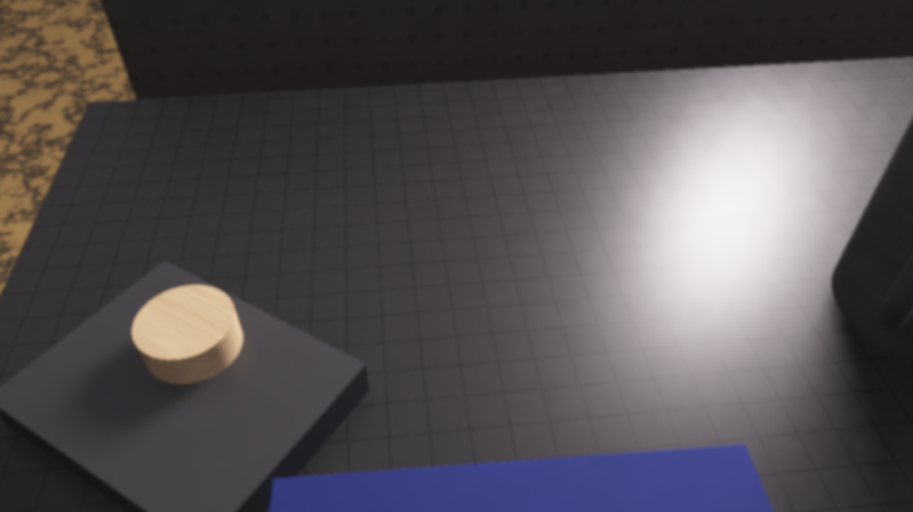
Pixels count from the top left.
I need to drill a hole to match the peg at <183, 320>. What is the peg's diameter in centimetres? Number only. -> 4.1
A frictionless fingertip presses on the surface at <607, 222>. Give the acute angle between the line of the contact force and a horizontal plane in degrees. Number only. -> 90
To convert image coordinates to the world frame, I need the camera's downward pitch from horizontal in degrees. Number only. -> 44
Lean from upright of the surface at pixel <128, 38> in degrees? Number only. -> 0
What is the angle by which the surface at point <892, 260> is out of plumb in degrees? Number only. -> 1
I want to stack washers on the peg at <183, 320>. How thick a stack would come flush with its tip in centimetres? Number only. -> 1.6
